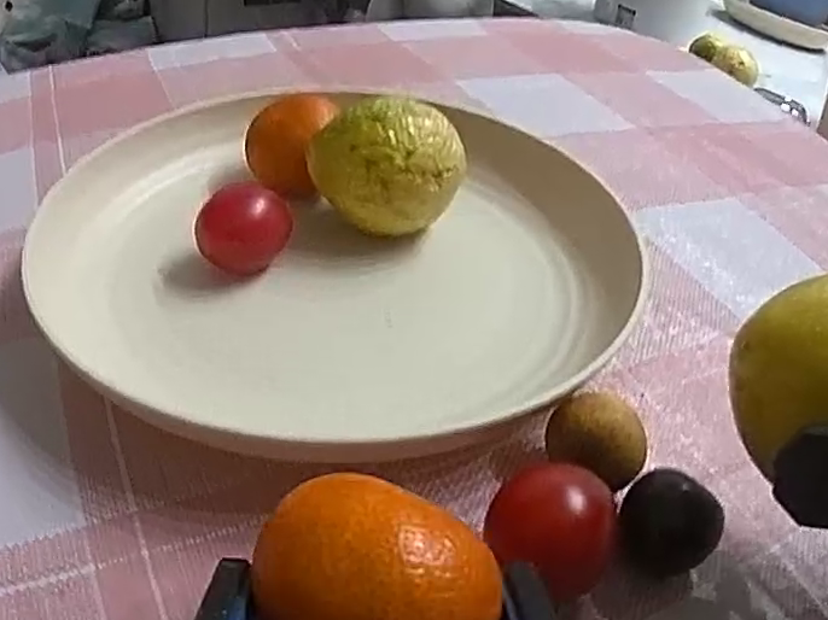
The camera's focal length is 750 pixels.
The width of the cherry tomato at (245, 223) is 3.5 cm.
From the look of it, the red tomato at (553, 518) is 18.0 cm from the camera.
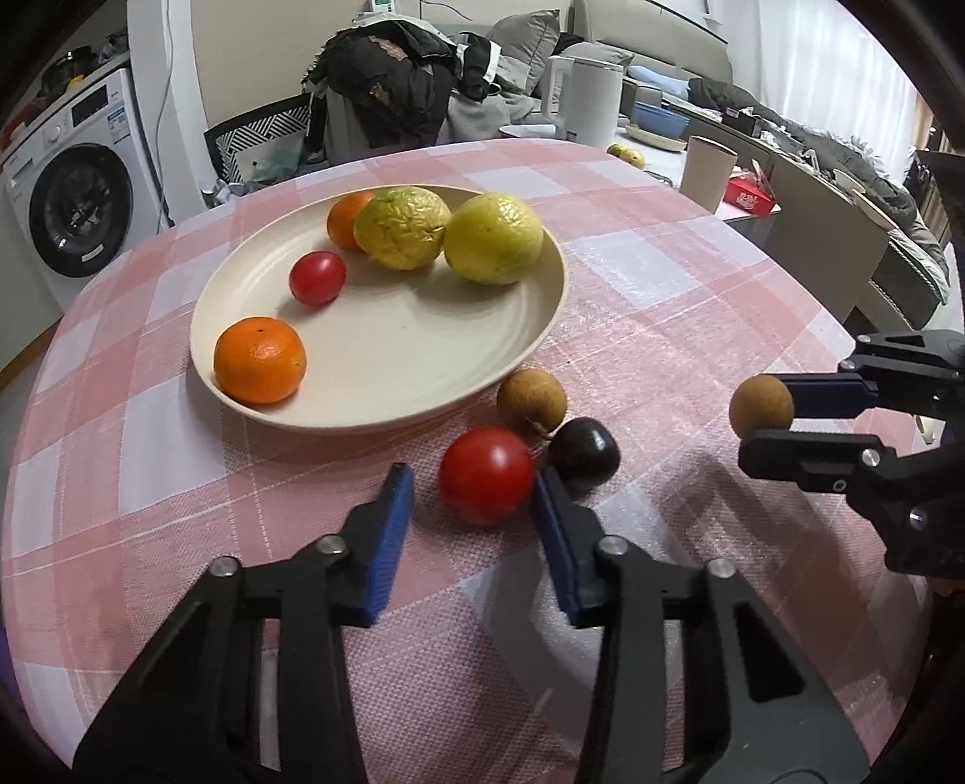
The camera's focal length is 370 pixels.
The width of the red tomato at (487, 472) is 3.4 cm.
From the look of it, the red tomato at (487, 472) is 12.0 cm from the camera.
